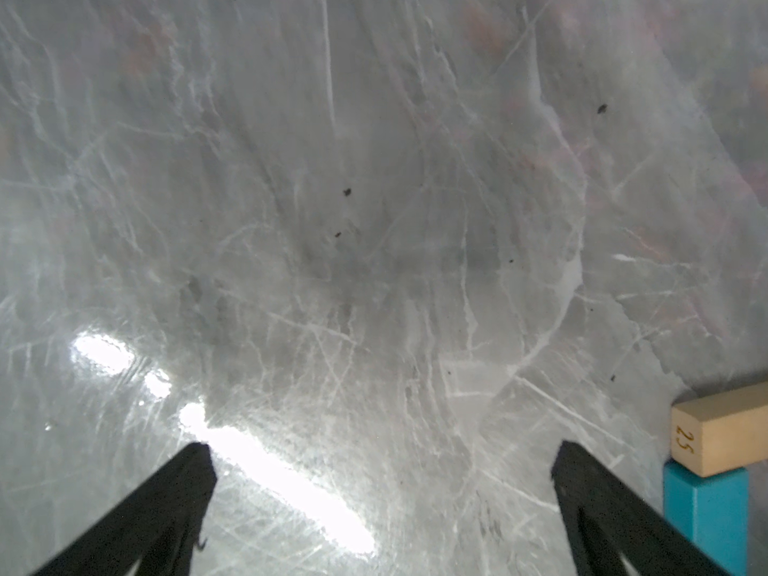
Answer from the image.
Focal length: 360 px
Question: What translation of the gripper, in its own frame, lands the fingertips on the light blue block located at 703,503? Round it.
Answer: Shift 13 cm right, 7 cm down and 3 cm forward.

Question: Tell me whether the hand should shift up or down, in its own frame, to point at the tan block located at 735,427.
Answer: In the end effector's frame, pointing straight at the tan block located at 735,427 requires the gripper to move down.

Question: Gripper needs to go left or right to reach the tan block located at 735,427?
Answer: That's right.

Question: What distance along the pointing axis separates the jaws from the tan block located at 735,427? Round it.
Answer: Still 4 cm.

